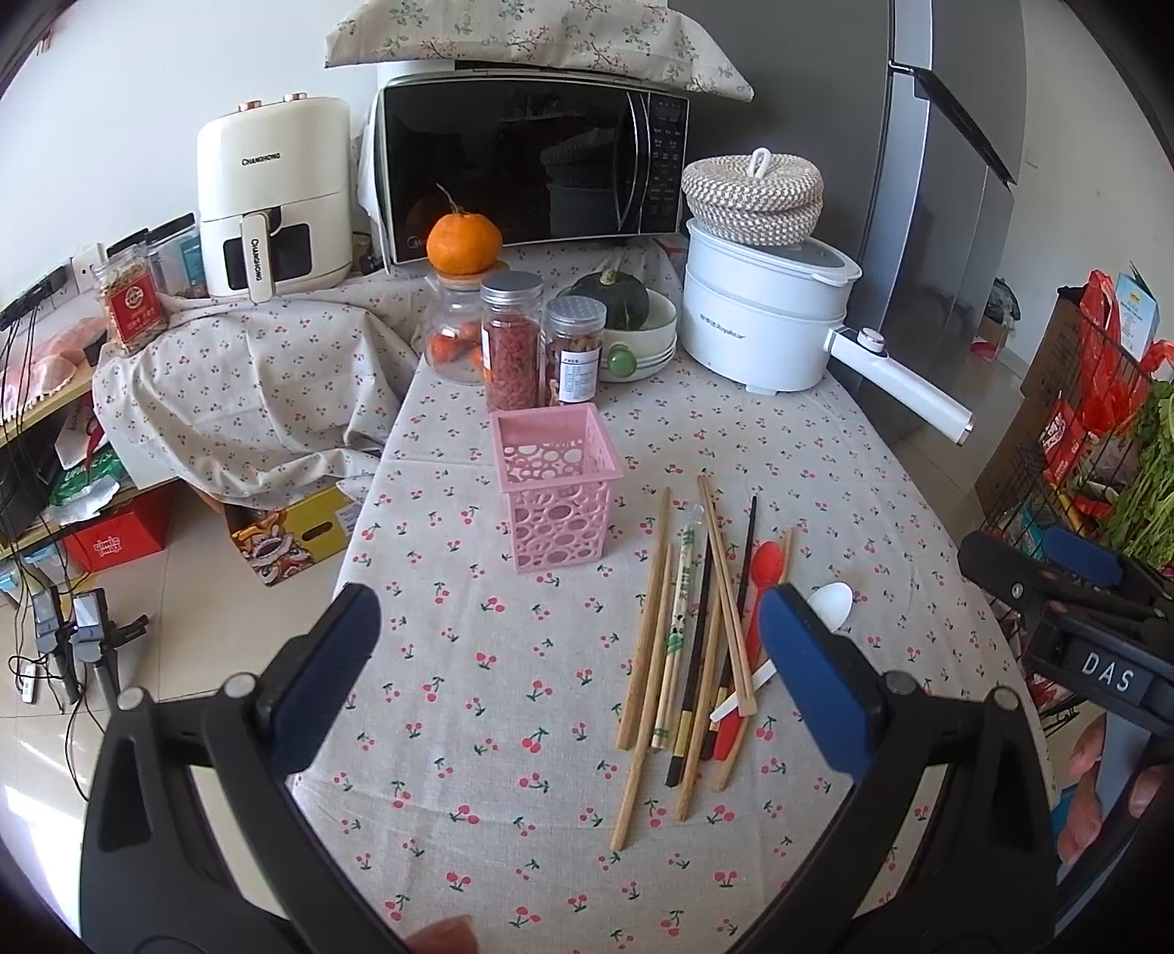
> Any idea how wide the pink holder is? (in cm)
7.1 cm or so.
> Along whichever side is longest, how long is the pink holder? (in cm)
I'd say 11.7 cm.
> Of the two, the pink holder and the microwave, which is closest to the camera?
The pink holder is closer.
